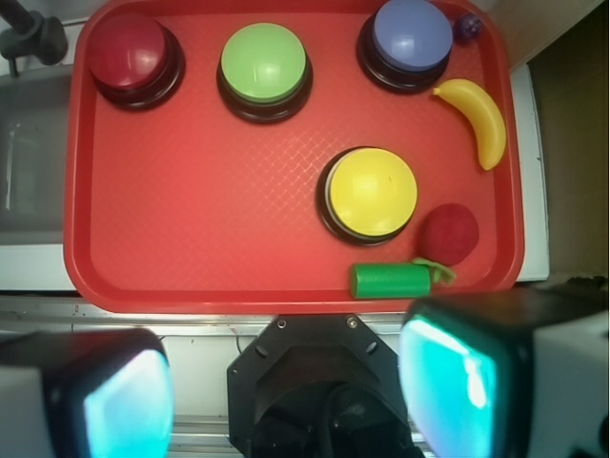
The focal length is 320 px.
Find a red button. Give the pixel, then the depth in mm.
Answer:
(130, 49), 255 mm

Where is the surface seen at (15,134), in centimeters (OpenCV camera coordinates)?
(-26.4, -9.6, 27.8)

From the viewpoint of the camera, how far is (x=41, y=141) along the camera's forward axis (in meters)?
0.279

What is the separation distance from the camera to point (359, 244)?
27.1 cm

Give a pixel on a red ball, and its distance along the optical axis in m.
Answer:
(450, 233), 0.254 m

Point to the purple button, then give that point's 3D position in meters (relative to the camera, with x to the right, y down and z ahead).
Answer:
[411,32], at (0.103, -0.169, 0.254)

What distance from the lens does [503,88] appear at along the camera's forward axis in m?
0.281

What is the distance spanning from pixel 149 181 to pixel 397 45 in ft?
0.807

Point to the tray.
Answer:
(190, 239)

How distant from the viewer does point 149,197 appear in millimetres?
278

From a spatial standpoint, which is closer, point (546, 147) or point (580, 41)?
point (580, 41)

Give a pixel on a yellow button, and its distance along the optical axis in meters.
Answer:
[371,188], 0.244 meters

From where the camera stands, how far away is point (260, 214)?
281mm

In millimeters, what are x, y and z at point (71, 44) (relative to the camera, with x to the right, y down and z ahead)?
(-216, -187, 286)

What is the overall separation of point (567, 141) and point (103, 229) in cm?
43.7

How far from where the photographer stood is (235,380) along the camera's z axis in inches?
10.14

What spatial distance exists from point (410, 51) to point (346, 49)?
65mm

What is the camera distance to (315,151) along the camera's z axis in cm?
28.6

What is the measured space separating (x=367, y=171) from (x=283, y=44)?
0.129 metres

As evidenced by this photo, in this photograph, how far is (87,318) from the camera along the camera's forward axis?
273 mm

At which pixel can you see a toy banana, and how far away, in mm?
(481, 119), 273 mm
